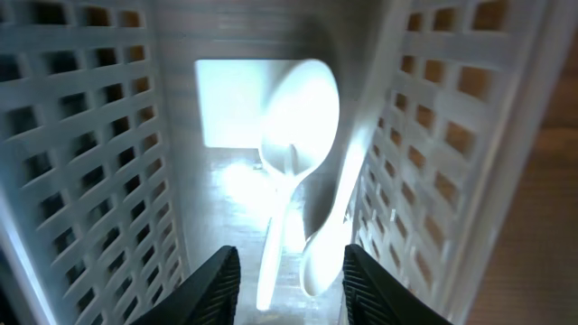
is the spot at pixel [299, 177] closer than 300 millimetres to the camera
yes

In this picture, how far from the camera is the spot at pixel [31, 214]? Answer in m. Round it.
0.08 metres

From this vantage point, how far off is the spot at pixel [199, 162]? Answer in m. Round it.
0.16 metres

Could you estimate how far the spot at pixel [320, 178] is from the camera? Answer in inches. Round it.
6 inches

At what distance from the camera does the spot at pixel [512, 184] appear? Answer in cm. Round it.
16 centimetres

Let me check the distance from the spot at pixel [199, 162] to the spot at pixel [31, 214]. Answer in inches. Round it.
3 inches

